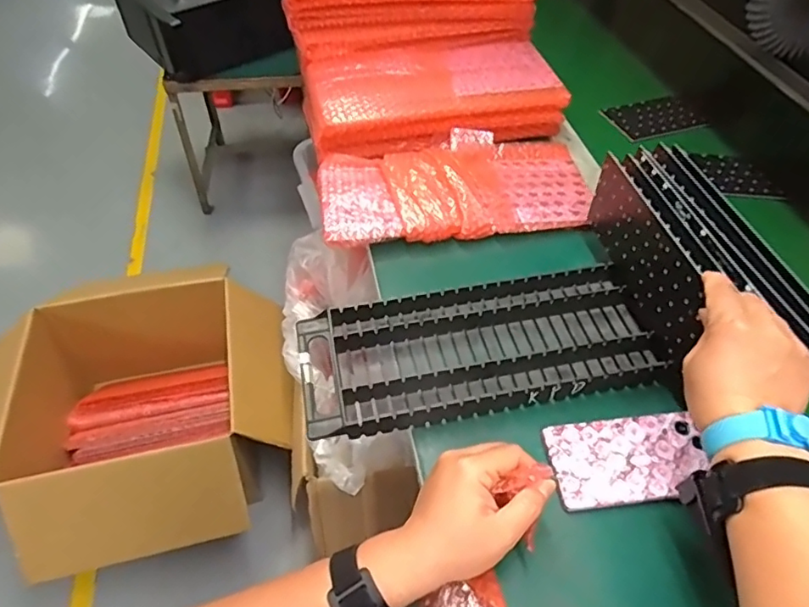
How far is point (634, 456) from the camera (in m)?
0.482
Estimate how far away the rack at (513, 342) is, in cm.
56.0
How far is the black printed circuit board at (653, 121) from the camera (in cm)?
87.0
